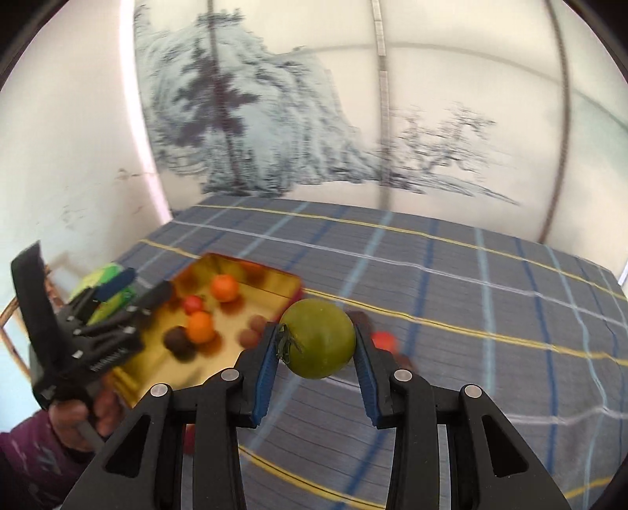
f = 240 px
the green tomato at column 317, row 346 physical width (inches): 1.3
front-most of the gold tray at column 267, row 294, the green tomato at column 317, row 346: green tomato
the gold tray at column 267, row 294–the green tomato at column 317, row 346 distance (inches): 9.7
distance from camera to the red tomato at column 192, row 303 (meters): 0.292
